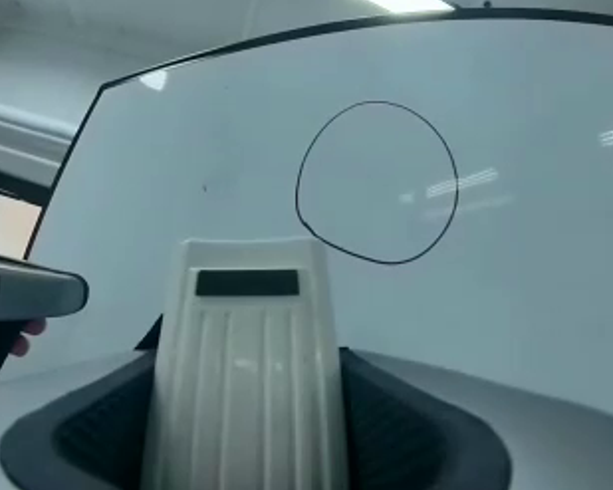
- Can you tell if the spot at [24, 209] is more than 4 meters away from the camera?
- no
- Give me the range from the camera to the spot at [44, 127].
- ~1.331 meters
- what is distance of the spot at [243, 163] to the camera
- ~0.339 meters
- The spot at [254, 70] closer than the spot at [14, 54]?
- yes
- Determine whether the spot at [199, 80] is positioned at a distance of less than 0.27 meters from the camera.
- no
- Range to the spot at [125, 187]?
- ~0.394 meters
